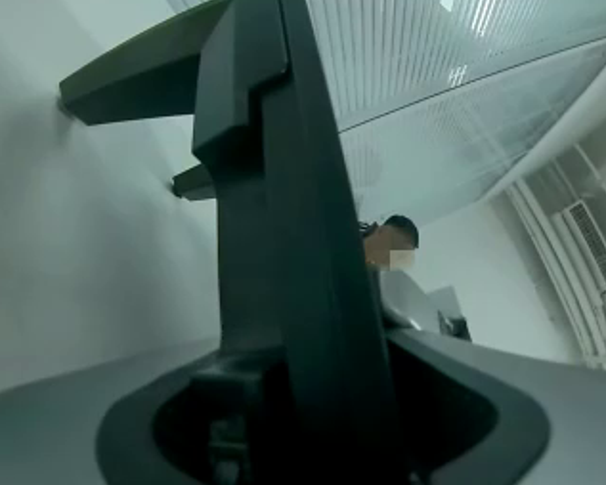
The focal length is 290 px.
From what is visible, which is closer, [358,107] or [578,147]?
[358,107]

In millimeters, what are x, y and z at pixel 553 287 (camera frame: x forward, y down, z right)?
(2401, 559, 2523)

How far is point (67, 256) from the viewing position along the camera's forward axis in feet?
0.402

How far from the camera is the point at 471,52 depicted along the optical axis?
566mm

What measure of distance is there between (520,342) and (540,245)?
0.974 metres

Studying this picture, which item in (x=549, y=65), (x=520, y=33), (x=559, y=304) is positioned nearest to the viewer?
(x=520, y=33)

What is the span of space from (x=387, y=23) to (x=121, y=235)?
57.0cm

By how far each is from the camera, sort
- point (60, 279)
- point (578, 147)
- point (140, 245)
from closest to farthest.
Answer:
point (60, 279), point (140, 245), point (578, 147)

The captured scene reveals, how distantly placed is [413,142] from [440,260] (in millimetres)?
1991

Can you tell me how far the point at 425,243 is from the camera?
104.82 inches

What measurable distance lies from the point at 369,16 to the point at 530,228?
2719 millimetres

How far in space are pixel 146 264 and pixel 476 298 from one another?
2962mm

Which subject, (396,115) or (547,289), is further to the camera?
(547,289)

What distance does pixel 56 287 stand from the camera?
0.365ft

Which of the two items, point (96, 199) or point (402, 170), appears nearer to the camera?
point (96, 199)

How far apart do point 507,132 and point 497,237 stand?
5.830 ft

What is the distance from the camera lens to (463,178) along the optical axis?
1.636 meters

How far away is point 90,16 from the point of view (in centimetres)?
14.5

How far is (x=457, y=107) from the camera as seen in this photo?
801mm

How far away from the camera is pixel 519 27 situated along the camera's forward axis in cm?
50.5

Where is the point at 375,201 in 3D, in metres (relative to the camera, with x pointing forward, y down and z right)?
(1.425, -0.204, 0.369)

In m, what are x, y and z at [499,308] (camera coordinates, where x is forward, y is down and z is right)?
(2.468, 0.697, 1.870)

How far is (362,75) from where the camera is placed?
1.863 feet
